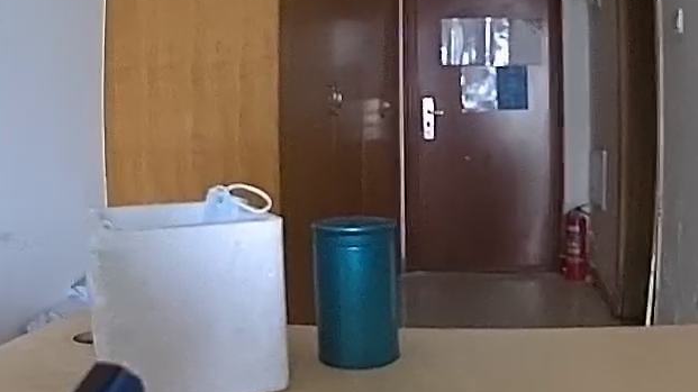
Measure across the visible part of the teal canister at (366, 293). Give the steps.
Real size ≈ 8.5 cm
Endpoints: (315, 293), (399, 293)
Size in pixels = 399 - 315 = 84 px
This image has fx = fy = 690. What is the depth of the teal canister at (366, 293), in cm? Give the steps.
Depth = focal length · real size / size in pixels = 690 · 8.5 / 84 = 69.8 cm
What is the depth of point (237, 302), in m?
0.571
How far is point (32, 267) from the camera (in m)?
1.599
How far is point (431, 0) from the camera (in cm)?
438.1
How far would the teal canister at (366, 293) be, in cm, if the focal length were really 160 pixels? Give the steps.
Depth = focal length · real size / size in pixels = 160 · 8.5 / 84 = 16.2 cm
